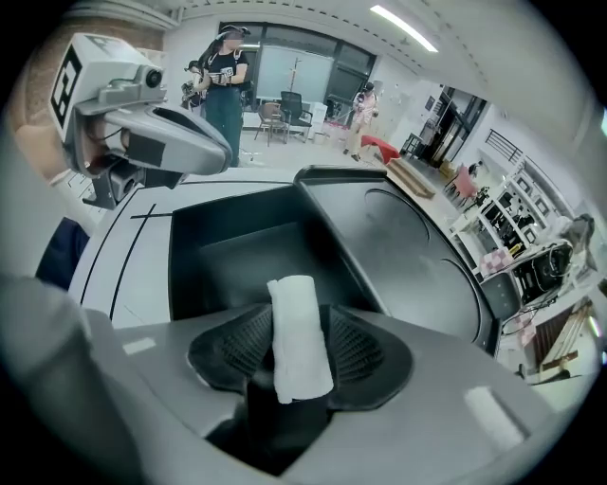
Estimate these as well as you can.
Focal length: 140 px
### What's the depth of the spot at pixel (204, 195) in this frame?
19.5cm

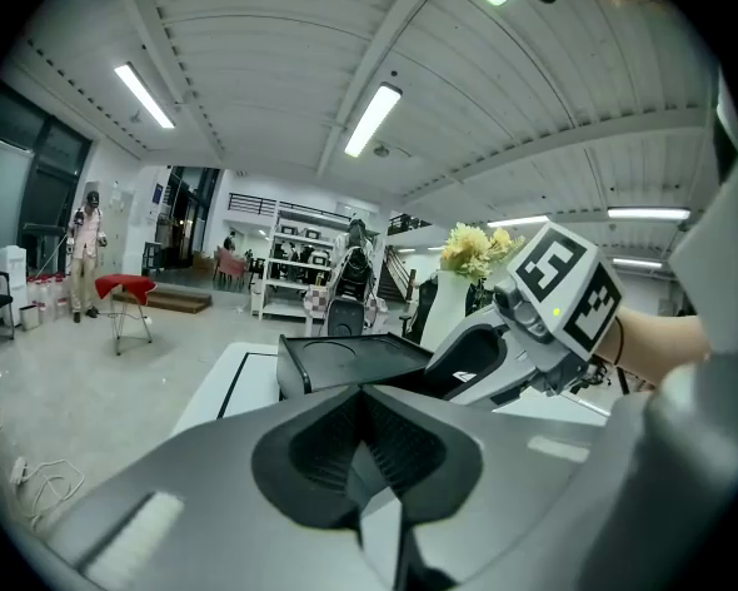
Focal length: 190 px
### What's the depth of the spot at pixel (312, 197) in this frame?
486.6cm

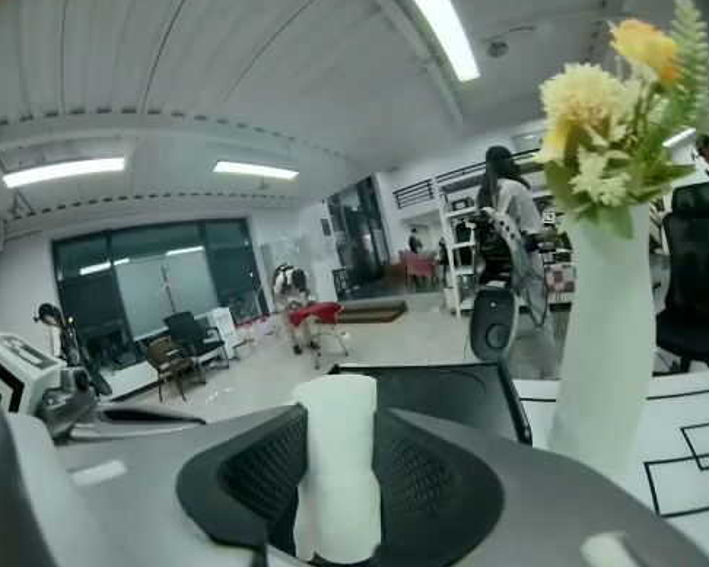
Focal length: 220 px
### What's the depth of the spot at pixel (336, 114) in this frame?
240.1cm

